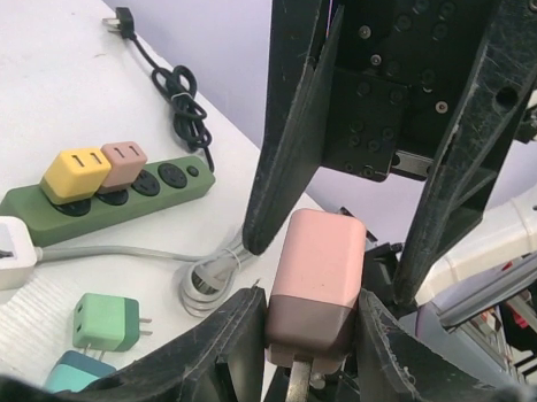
From the camera's view, does putting your hand on the left side of the green power strip and pushing move the green power strip toward the yellow plug at [78, 172]? -> No.
Which way, left or right in the camera's view, would the green power strip move if kicked on the side turned toward the yellow plug at [78, 172]? -> Right.
